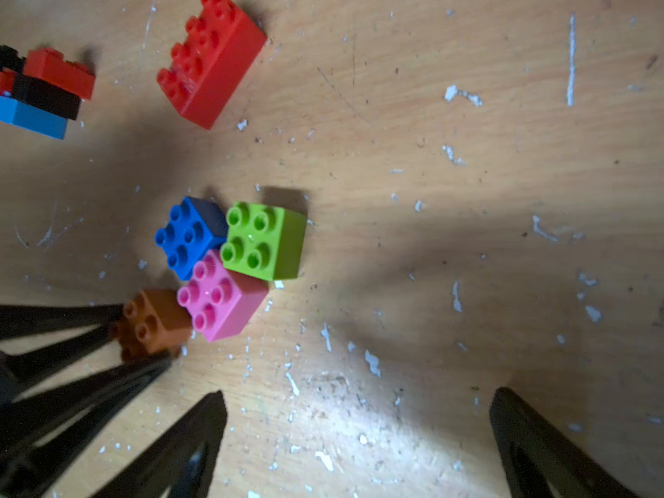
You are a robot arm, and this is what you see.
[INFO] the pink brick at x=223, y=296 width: 3.5 centimeters.
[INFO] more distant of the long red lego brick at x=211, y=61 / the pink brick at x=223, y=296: The long red lego brick.
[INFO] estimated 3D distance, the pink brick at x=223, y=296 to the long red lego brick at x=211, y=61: 12.1 centimeters.
